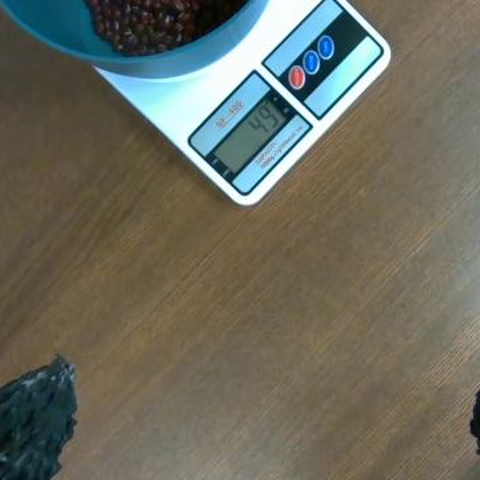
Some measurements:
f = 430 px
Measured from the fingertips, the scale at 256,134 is 22.7 cm away.
